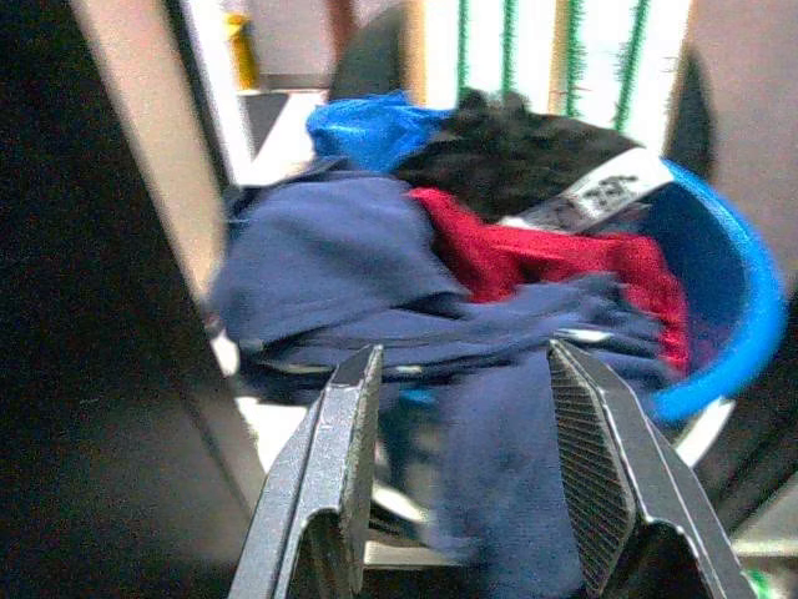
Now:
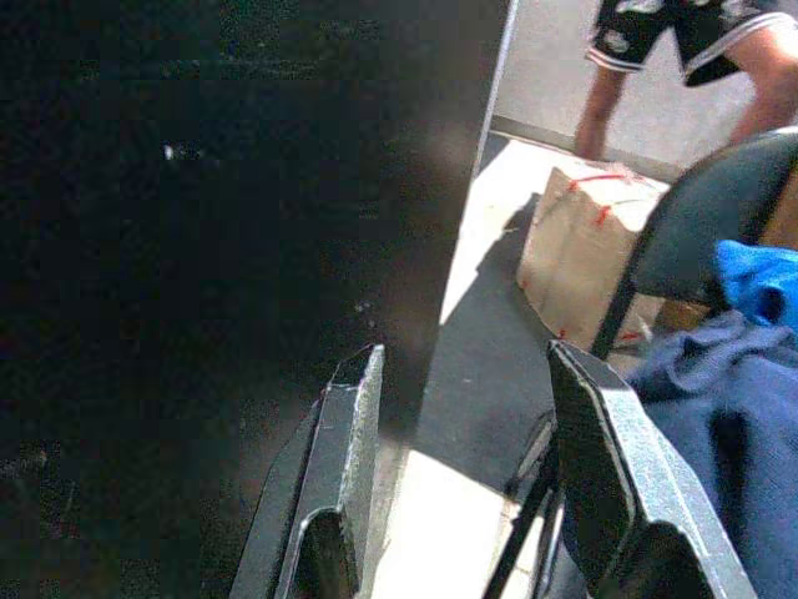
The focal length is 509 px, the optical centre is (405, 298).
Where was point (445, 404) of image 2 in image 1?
hidden
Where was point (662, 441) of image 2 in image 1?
on the gripper
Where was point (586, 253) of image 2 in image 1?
hidden
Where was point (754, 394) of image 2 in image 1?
[267, 205]
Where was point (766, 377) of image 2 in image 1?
[288, 192]
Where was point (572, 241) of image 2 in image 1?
hidden
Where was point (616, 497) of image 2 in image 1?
on the gripper
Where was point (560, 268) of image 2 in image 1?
hidden
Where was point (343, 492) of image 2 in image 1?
on the gripper
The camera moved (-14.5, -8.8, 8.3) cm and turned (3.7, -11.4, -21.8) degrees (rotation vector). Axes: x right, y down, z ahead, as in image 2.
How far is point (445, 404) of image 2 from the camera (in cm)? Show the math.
In image 1: hidden, so can't triangulate
Estimated depth: about 95.4 cm
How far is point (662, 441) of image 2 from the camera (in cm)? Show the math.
In image 1: it moves with the camera, so can't triangulate
Estimated depth: about 7.6 cm
